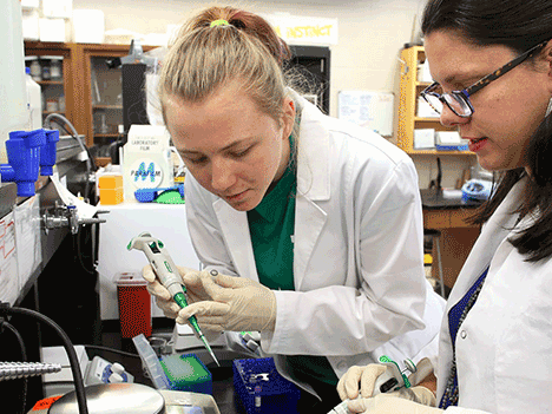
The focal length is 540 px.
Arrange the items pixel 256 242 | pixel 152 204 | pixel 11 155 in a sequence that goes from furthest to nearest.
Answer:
pixel 152 204 > pixel 256 242 > pixel 11 155

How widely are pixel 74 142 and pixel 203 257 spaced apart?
136 cm

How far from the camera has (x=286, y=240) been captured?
1.36 meters

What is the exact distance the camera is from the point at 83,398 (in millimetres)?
726

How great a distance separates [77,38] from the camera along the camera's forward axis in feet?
16.2

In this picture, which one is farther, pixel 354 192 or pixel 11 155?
pixel 354 192

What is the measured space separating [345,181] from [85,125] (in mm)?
4342

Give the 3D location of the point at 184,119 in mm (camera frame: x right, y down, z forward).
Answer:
(-172, -165, 1030)

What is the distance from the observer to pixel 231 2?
1348 millimetres

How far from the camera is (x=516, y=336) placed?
2.31ft

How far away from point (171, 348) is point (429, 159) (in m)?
5.29

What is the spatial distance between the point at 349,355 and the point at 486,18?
845mm

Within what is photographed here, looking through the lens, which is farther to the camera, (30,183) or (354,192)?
(354,192)

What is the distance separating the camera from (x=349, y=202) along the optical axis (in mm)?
1259

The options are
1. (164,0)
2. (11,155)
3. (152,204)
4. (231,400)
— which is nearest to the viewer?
(11,155)

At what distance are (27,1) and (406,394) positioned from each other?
186 inches

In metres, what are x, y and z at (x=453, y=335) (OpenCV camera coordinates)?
(0.30, 0.22, 0.92)

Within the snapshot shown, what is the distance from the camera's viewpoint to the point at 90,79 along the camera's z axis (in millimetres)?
5039

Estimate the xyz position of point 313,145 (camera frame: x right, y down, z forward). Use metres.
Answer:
(0.09, -0.15, 1.29)

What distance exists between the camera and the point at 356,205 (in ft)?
4.12

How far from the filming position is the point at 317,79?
142 inches

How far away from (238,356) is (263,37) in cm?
83

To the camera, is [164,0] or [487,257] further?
[164,0]
